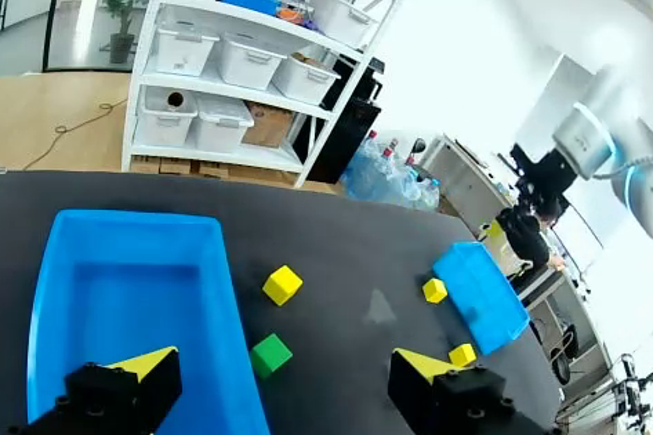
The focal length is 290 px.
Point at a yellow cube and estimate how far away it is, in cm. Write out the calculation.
Pixel: (285, 282)
Opposite edges: (269, 297), (295, 272)
Size in pixels = √((295 − 269)² + (297 − 272)²) = 36 px
Real size ≈ 4.2 cm
Depth = focal length × real size ÷ size in pixels = 290 × 4.2 ÷ 36 = 33.8 cm
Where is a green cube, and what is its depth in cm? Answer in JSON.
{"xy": [268, 354], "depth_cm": 26.8}
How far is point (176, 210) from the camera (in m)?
0.376
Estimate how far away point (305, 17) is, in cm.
121.1
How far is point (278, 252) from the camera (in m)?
0.402
